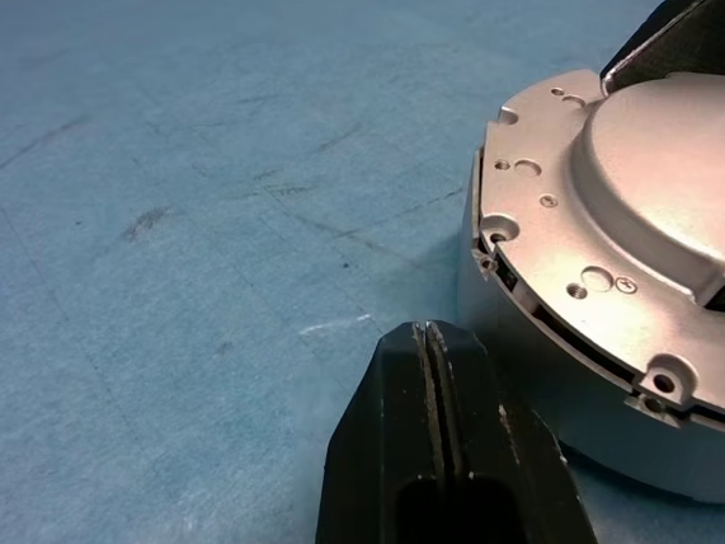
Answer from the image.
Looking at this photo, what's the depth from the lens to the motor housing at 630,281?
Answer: 0.078 meters
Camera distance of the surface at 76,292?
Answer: 0.118 meters
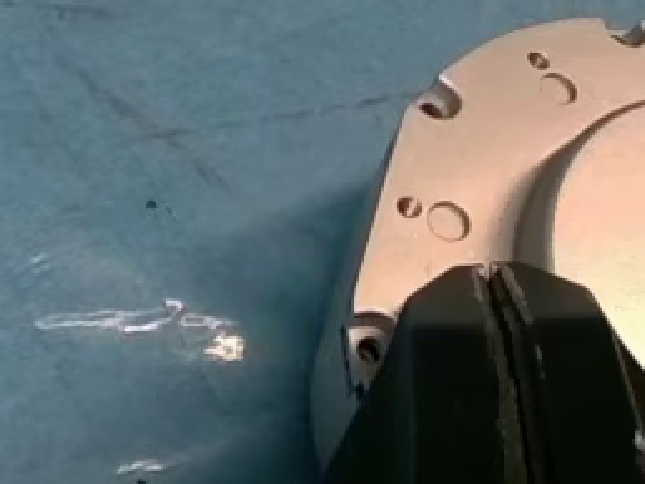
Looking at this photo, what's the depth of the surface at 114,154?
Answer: 0.135 meters
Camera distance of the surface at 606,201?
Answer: 0.109 meters
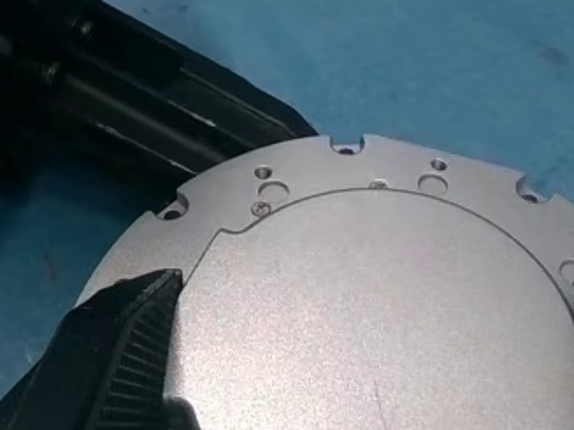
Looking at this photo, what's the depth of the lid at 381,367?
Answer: 0.093 meters
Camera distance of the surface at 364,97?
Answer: 0.184 meters
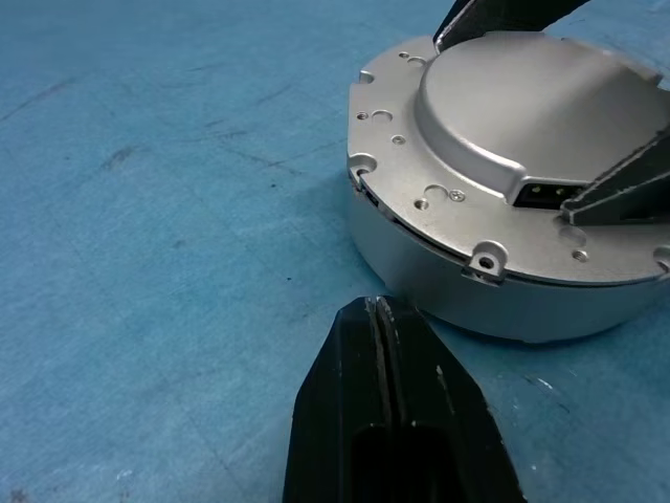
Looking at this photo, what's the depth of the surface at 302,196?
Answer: 0.130 meters
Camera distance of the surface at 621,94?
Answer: 0.096 meters
